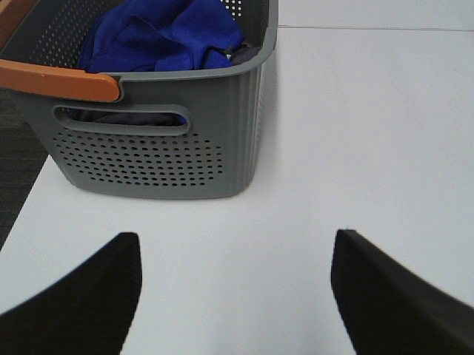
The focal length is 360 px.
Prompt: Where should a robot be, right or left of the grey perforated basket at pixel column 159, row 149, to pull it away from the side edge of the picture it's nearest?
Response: right

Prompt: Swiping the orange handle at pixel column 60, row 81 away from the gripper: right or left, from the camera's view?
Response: left

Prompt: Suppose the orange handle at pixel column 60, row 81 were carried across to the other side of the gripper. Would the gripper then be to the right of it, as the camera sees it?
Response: no

